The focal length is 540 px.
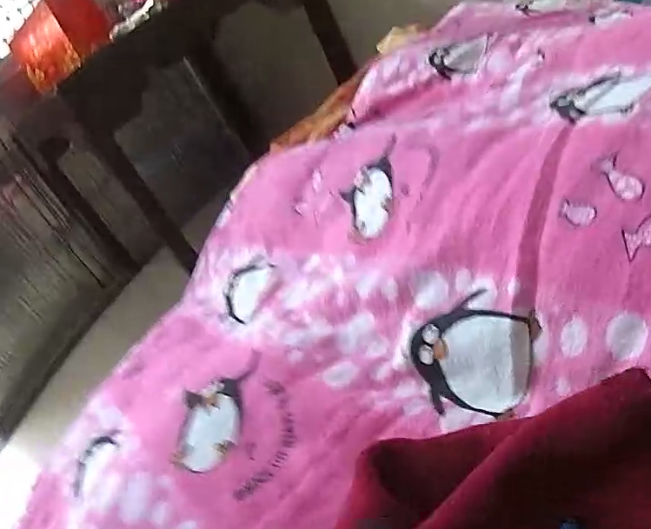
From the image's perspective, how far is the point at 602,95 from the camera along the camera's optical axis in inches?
7.79

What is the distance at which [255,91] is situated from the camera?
2191 mm

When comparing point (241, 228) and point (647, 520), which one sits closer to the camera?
point (647, 520)

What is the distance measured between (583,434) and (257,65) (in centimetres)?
214.2

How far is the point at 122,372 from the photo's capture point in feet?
1.143

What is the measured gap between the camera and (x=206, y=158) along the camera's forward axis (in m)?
2.382

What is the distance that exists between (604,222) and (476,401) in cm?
7.3

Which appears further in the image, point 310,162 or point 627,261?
point 310,162

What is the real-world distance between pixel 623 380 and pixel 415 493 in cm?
6.4

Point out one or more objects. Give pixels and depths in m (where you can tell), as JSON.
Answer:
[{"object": "dark cabinet", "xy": [28, 199], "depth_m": 1.934}, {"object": "red box", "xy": [49, 29]}]

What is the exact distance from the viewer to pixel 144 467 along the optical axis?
21.9cm

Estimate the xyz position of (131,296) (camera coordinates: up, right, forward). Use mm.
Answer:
(-90, -784, 2065)

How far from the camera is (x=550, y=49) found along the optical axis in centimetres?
28.7

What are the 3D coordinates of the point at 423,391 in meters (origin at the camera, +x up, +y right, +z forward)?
(-0.045, 0.034, 0.183)

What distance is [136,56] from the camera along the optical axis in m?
1.292

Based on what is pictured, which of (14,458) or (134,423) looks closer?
(134,423)

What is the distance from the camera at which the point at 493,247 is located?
0.181 m

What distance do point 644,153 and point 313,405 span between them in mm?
151
